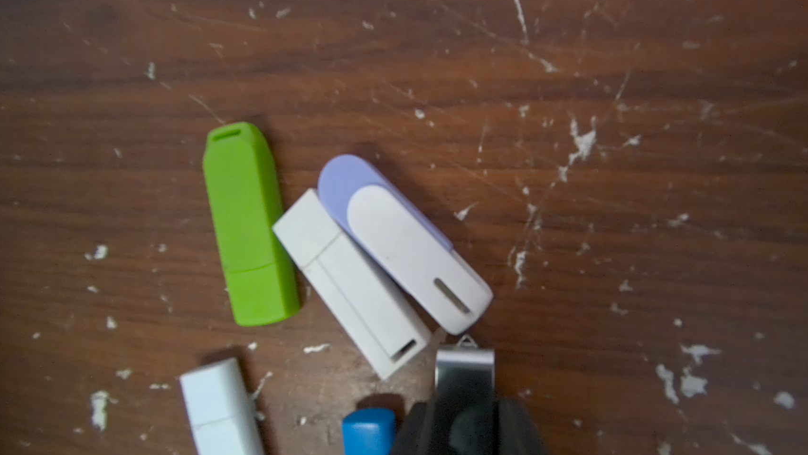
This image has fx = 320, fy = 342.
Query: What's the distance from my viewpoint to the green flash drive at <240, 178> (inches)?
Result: 4.0 in
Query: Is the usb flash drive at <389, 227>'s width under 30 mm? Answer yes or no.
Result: yes
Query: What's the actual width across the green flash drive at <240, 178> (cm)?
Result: 2.1 cm
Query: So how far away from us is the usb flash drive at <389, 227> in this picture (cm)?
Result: 9.4 cm
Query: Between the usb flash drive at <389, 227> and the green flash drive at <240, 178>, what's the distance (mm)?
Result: 52 mm
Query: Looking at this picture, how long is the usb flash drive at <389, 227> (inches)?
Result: 2.5 in
